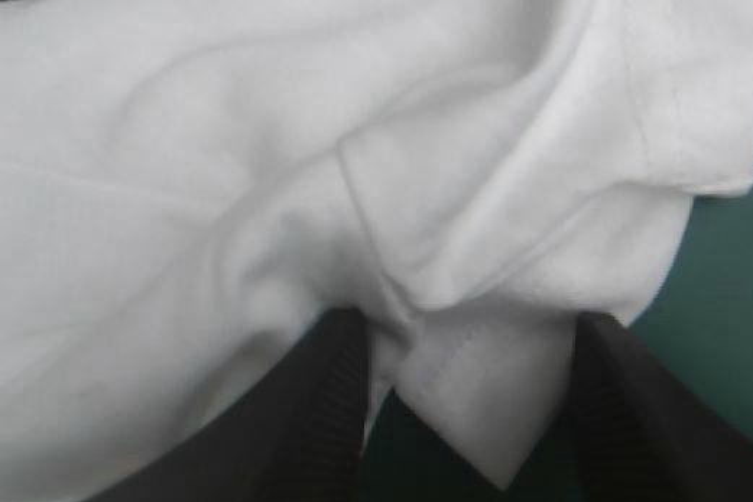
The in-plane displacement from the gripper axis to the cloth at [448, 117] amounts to 0.3 cm to the left and 4.2 cm up.
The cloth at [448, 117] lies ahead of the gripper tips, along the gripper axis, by 0.7 cm.
